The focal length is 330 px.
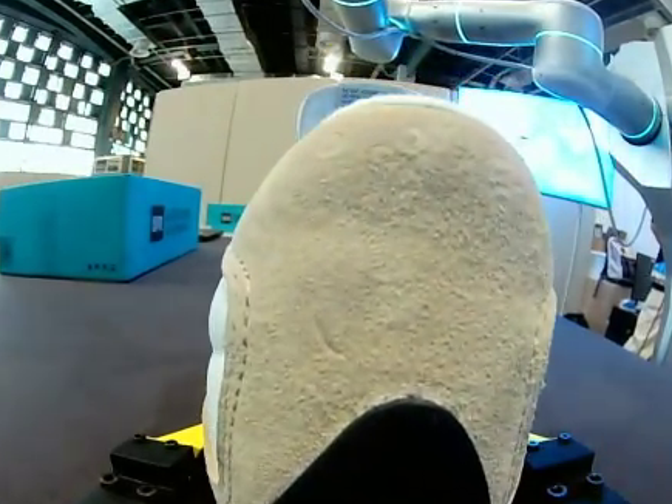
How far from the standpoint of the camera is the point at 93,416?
117mm

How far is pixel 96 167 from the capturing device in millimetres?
3312

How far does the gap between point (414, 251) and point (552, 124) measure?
209.4cm

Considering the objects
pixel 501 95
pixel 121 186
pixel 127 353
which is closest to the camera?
pixel 127 353

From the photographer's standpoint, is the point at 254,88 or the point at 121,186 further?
the point at 254,88

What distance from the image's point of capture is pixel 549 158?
157.1 cm

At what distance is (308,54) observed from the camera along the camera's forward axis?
4.682m

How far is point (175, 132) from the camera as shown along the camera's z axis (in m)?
2.363

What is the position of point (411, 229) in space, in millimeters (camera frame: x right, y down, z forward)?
(13, -4, 57)

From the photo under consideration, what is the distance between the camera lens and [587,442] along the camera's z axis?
12.3 cm

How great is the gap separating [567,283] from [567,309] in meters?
0.245

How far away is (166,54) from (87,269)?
5882 millimetres

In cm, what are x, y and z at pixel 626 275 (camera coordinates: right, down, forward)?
(244.5, 9.4, 195.3)

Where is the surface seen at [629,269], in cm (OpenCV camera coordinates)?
(246.9, 3.8, 193.7)

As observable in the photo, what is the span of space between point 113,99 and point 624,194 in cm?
716.3

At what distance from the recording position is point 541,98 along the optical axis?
155.6cm

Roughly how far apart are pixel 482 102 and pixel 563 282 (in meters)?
1.550

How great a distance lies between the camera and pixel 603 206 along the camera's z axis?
1408mm

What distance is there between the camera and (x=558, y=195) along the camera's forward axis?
1560mm

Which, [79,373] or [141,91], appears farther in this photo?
[141,91]

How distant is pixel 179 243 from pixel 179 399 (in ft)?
1.600

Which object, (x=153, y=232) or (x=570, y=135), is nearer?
(x=153, y=232)

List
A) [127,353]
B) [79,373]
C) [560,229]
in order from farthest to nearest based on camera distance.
[560,229] > [127,353] > [79,373]
